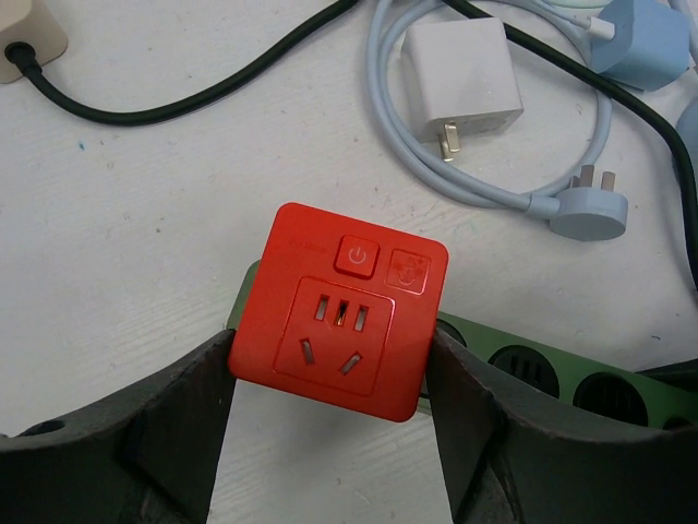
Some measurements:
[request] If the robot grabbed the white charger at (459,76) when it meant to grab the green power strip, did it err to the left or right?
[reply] Left.
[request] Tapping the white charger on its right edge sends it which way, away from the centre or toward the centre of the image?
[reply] Toward the centre.
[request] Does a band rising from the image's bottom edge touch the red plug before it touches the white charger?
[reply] Yes.
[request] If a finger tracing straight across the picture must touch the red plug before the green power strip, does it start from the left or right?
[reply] Left.
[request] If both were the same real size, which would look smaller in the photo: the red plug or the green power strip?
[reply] The green power strip.
